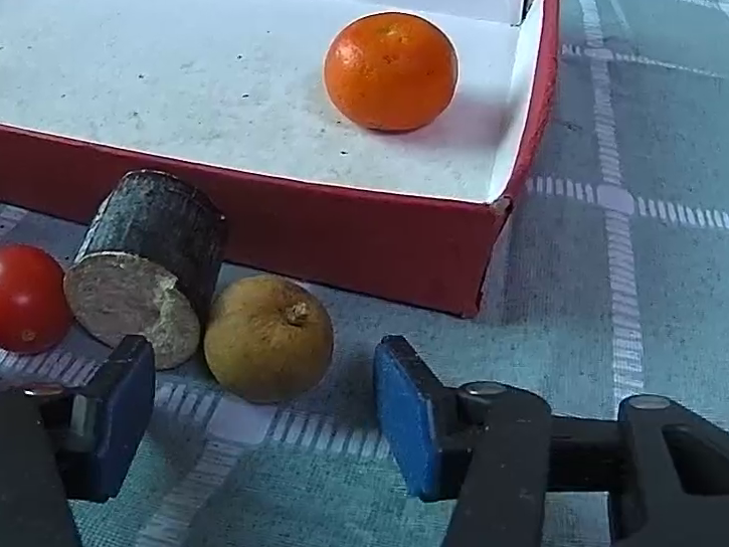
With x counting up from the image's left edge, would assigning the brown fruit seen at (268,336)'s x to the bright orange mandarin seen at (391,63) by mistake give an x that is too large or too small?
too small
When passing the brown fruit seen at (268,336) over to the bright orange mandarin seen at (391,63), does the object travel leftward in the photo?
no
